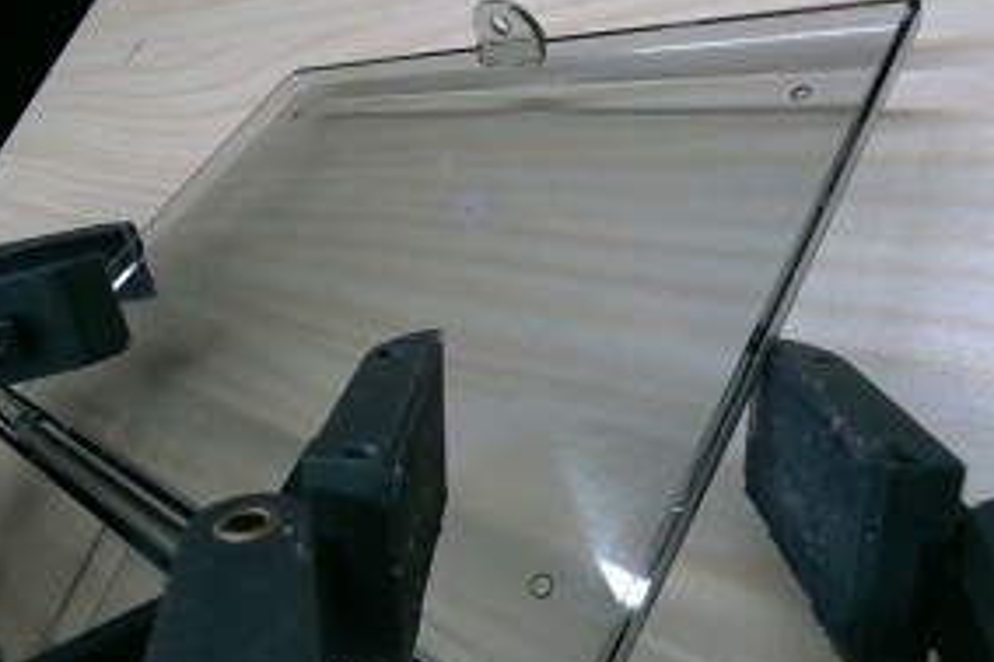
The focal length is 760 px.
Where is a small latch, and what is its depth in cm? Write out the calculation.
Pixel: (505, 29)
Opposite edges: (509, 1), (509, 64)
Apparent span = 64 - 1 = 63 px
Real span ≈ 1.8 cm
Distance from the camera = focal length · real span / apparent span = 760 · 1.8 / 63 = 21.7 cm
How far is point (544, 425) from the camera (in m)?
0.149
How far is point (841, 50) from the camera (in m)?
0.147
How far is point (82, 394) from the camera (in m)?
0.255
